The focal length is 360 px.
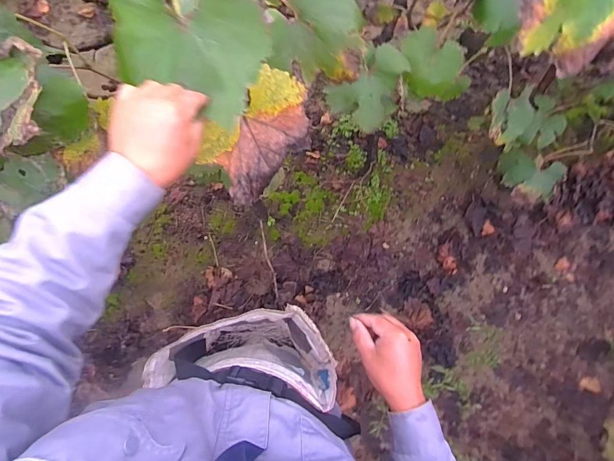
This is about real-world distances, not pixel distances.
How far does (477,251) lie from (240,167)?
4.067 feet

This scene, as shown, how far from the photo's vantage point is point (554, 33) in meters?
0.419

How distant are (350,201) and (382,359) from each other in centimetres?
112.2

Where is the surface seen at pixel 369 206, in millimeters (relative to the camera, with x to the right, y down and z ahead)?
(271, -102, 1545)

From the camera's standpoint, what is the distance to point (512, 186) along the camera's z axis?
1246mm

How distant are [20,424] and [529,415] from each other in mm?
1361

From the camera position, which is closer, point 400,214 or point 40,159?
point 40,159

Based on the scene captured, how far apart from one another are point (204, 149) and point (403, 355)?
1.285ft

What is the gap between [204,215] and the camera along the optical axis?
1.552 meters

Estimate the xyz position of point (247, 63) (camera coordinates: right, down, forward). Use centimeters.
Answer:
(-7.3, -20.3, 43.3)

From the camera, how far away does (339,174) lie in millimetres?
1625

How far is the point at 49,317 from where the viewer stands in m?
0.341

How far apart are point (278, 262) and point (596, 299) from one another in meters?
1.198

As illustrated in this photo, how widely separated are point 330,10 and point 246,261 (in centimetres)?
105.4

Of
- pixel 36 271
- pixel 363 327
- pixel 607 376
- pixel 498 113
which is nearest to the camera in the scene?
pixel 36 271

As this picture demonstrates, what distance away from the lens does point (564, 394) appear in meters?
1.143

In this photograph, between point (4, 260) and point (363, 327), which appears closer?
point (4, 260)

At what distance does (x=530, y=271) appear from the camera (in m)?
1.397

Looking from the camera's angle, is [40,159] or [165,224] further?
[165,224]

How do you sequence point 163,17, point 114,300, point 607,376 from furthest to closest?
point 114,300
point 607,376
point 163,17

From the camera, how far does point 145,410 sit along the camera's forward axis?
0.339m

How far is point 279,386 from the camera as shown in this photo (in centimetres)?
47.5

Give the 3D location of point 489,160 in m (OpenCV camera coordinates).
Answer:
(0.792, -0.304, 1.546)
